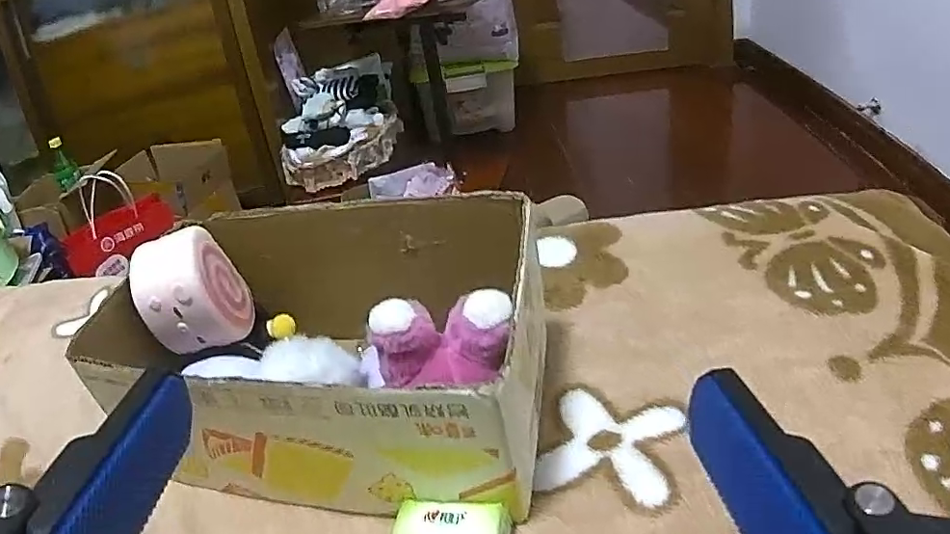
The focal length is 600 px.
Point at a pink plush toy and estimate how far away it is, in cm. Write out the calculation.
Location: (419, 356)
Endpoints: (374, 348), (510, 334)
Span in pixels = √((510 - 374)² + (348 - 334)²) = 137 px
Actual span ≈ 5.7 cm
Distance from the camera = focal length · actual span / span in pixels = 600 · 5.7 / 137 = 25.0 cm
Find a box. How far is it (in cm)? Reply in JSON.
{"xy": [365, 452], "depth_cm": 25.0}
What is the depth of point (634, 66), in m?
2.001
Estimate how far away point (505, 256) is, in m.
0.351
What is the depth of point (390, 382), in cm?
24.8
